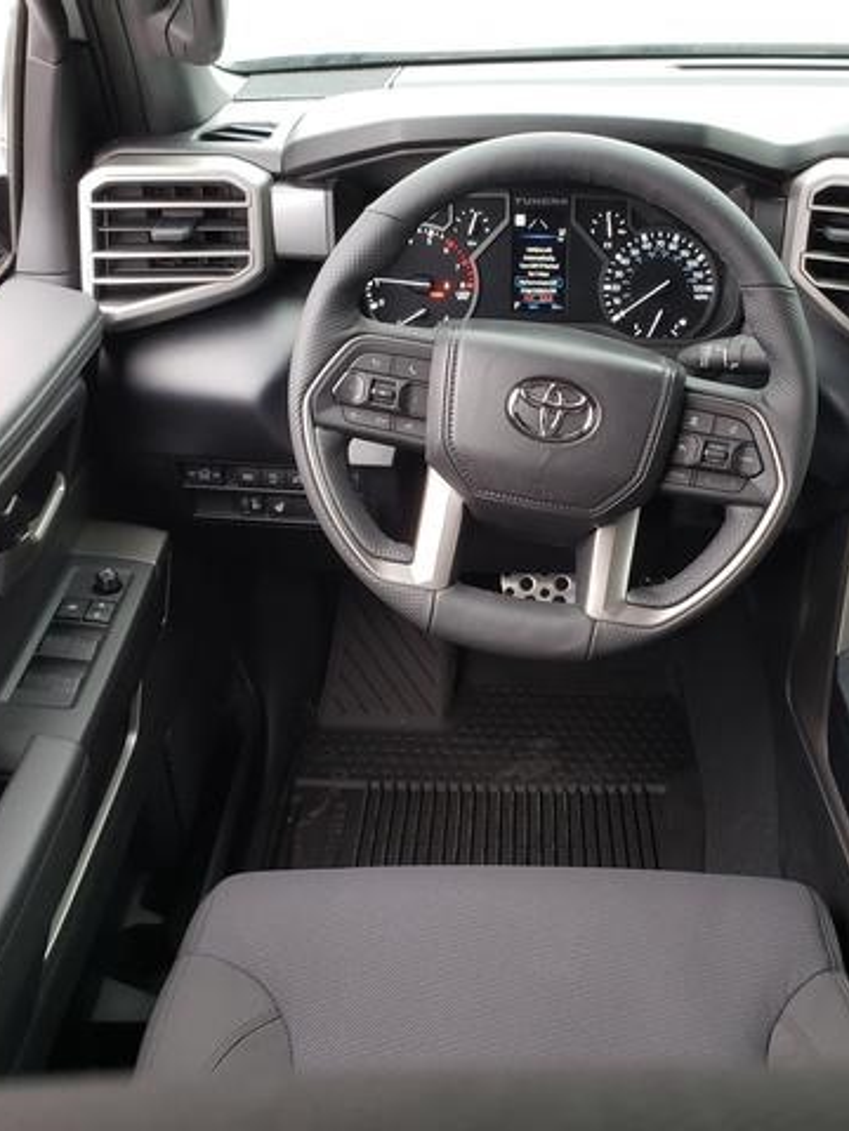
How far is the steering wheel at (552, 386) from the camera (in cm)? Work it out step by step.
Opposite edges: (287, 393), (818, 393)
Physical size: about 40.1 cm
Size in the image = 818 - 287 = 531 px
Focal length: about 1130 px
Depth = focal length * physical size / size in the image = 1130 * 40.1 / 531 = 85.3 cm
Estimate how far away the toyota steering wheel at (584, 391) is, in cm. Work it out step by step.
Opposite edges: (288, 394), (818, 394)
Physical size: about 40.0 cm
Size in the image = 818 - 288 = 530 px
Depth = focal length * physical size / size in the image = 1130 * 40.0 / 530 = 85.3 cm
